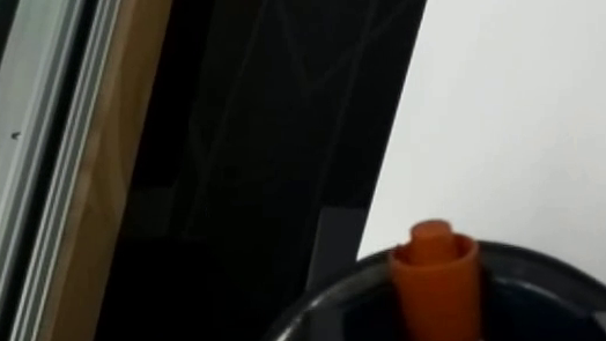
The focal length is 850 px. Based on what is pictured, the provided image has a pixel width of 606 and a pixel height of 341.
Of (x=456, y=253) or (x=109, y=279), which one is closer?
(x=456, y=253)

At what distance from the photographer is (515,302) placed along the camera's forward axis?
191 mm

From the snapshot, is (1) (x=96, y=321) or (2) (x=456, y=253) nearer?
(2) (x=456, y=253)

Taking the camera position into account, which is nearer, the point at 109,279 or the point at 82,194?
the point at 82,194

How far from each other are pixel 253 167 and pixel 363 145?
16.0cm

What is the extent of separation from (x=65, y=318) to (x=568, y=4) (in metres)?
0.215

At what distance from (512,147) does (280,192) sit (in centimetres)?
90.3

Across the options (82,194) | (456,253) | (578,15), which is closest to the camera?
(456,253)

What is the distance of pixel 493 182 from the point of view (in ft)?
0.983

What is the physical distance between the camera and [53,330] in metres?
0.264

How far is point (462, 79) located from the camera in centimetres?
32.1

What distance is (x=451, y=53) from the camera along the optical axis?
327 millimetres

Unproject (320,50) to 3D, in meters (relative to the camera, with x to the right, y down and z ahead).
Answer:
(0.027, -0.177, 1.300)

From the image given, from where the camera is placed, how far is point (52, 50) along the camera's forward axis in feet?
0.893

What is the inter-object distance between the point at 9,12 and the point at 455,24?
161mm

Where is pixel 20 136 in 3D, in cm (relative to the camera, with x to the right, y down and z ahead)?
(-8.4, -1.0, 25.6)

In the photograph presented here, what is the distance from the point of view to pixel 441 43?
0.330 m

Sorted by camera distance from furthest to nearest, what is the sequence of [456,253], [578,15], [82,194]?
[578,15] > [82,194] > [456,253]

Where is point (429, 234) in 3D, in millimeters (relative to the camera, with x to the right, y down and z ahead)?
(26, 13, 176)

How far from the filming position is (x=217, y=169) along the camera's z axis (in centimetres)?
123.7

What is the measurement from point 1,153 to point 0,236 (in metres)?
0.026

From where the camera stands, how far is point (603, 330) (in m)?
0.153
